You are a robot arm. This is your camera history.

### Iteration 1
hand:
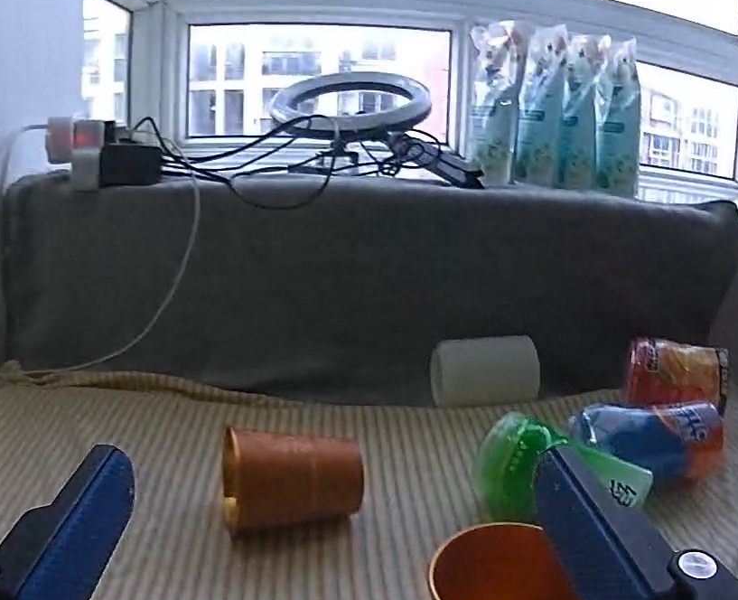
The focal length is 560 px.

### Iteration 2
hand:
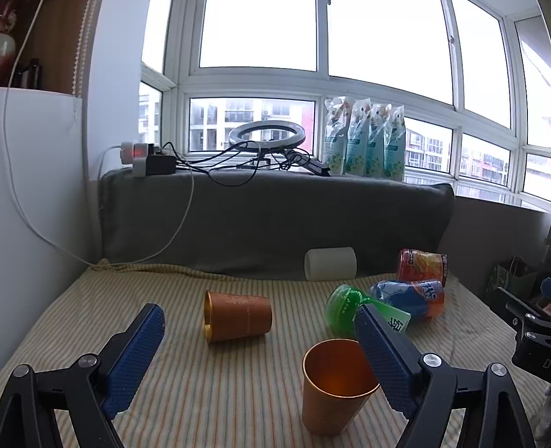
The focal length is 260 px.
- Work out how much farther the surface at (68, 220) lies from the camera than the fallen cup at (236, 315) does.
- 12.7 centimeters
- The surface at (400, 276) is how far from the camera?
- 44.3 centimeters
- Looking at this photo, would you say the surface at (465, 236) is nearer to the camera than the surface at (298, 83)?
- yep
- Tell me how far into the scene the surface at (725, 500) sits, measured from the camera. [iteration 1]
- 36.3 centimeters
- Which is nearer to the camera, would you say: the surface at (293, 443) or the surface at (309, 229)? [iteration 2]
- the surface at (293, 443)
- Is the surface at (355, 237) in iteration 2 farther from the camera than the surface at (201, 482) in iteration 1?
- yep
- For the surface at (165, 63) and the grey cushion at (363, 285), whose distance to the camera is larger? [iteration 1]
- the surface at (165, 63)
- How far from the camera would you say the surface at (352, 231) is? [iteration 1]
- 53.6 centimeters
